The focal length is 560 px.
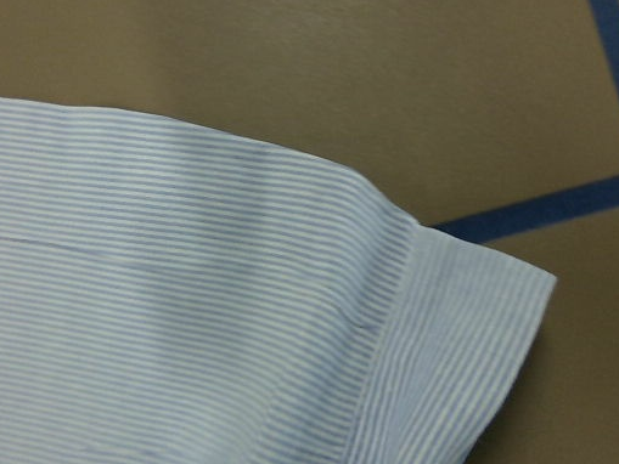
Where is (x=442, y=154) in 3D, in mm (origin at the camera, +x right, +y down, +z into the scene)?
(45, -26, 189)

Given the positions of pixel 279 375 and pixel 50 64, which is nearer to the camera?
pixel 279 375

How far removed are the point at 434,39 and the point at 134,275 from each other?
0.13 metres

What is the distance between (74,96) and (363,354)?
0.456 ft

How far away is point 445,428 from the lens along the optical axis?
0.539ft

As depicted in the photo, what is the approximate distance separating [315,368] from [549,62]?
0.421ft

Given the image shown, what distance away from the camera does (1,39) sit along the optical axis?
0.22 metres

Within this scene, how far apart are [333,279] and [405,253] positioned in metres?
0.03

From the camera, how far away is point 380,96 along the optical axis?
194mm

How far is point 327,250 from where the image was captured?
0.18m

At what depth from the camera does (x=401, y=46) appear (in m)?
0.19

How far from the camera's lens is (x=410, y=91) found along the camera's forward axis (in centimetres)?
19.2

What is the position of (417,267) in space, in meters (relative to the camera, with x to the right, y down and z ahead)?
(0.035, 0.012, 0.182)

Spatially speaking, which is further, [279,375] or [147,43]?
[147,43]

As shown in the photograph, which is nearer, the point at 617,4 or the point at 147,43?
the point at 617,4

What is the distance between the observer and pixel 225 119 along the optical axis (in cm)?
20.1

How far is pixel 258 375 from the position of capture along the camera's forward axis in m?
0.18

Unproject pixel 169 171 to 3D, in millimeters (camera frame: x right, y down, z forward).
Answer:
(-48, -21, 198)

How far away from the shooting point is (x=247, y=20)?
0.662 feet

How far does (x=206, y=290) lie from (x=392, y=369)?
6.8 cm

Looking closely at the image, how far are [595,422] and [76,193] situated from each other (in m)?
0.19
